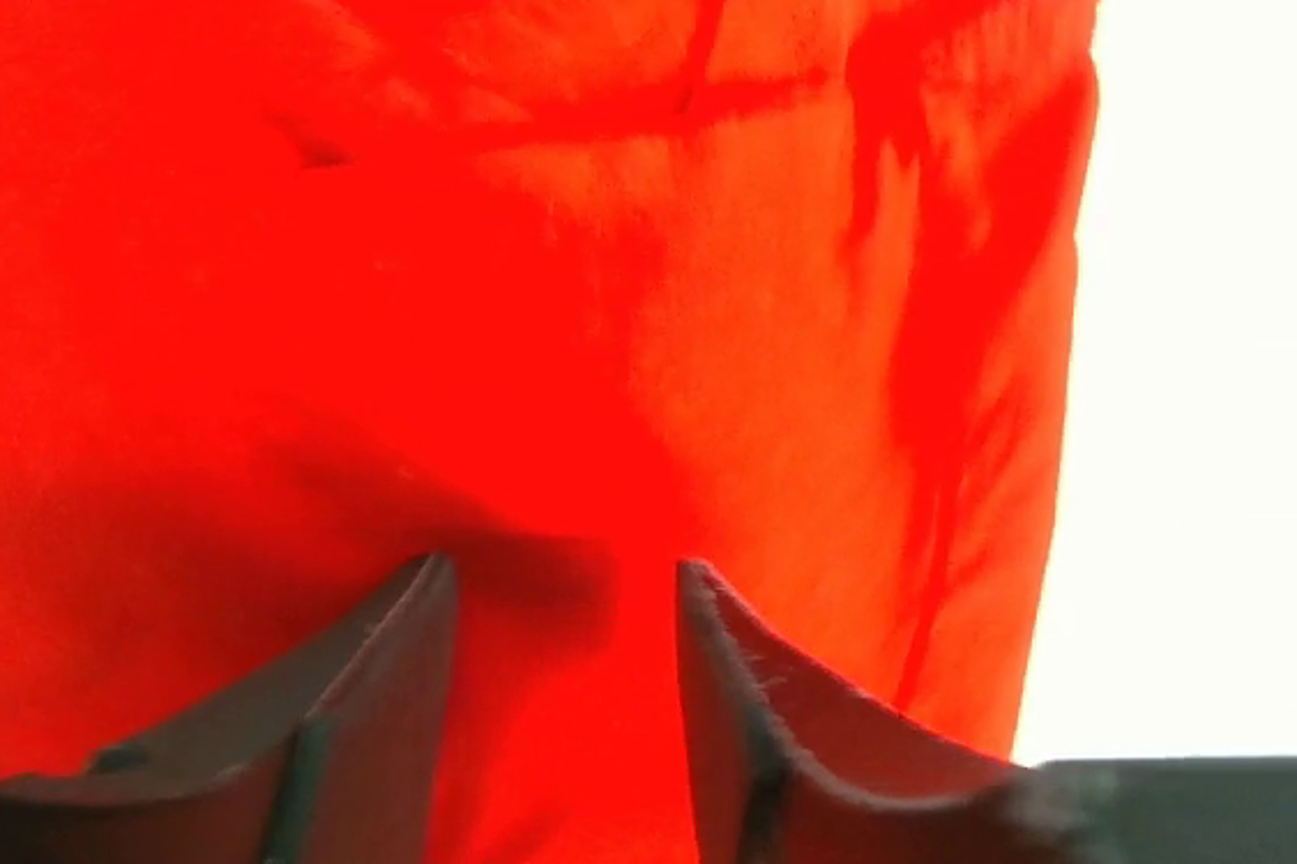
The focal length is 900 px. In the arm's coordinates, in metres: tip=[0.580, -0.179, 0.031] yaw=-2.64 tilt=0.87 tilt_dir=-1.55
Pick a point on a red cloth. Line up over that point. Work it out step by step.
Red cloth: at (577, 254)
Going straight down, the gripper lands at: (559, 572)
Error right in the image ≈ 0.001 m
Error up in the image ≈ 0.051 m
Image right, in the arm's axes = (cos(yaw), sin(yaw)) = (cos(-2.64), sin(-2.64)) = (-0.877, -0.481)
Image up, in the arm's axes = (-sin(yaw), cos(yaw)) = (0.481, -0.877)
Move = error right × image right + error up × image up = 0.001 × (-0.877, -0.481) + 0.051 × (0.481, -0.877) = (0.024, -0.045) m
Target = tip + move = (0.580, -0.179) + (0.024, -0.045) = (0.604, -0.224) m
Length of the move = √(0.024² + (-0.045)²) = 0.051 m
Lined up already (within 0.02 m)? 0.051 ≥ 0.02, so no
